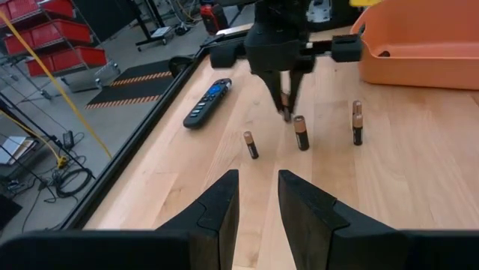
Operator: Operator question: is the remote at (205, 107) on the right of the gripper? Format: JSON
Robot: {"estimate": false}
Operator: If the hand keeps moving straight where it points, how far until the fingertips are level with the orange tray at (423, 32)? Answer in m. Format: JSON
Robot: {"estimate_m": 0.316}
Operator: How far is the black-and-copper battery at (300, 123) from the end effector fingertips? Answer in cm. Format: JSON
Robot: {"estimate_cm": 18.8}
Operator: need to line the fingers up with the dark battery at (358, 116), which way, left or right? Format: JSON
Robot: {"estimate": "right"}
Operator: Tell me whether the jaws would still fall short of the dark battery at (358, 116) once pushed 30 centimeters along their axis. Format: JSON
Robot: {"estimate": false}
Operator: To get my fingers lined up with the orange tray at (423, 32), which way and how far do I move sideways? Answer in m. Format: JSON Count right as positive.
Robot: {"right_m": 0.275}
